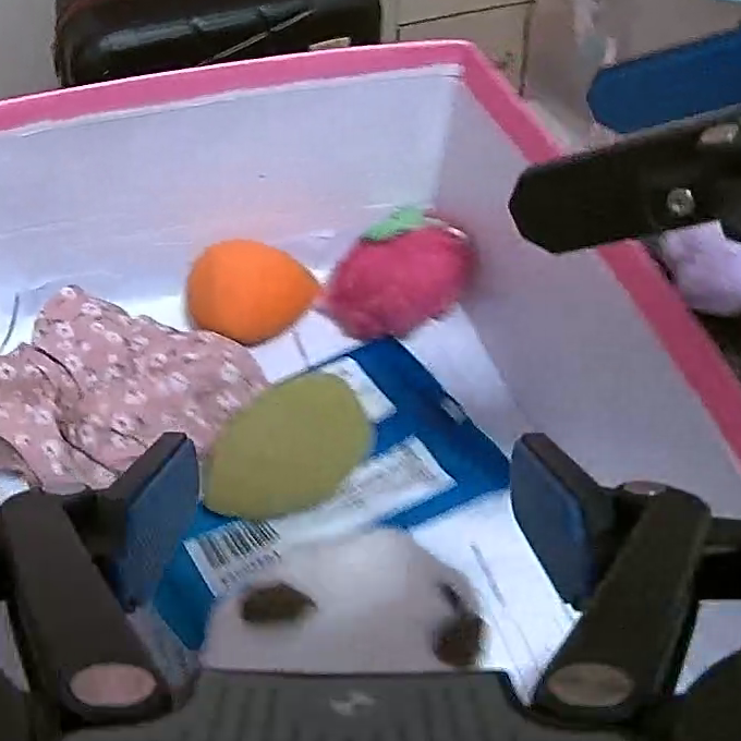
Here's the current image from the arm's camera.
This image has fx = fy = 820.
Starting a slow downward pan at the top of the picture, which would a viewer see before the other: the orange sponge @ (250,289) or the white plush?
the orange sponge
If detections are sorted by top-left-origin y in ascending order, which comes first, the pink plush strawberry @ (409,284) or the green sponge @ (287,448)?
the pink plush strawberry
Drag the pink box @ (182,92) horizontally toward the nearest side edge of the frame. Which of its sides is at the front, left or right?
left
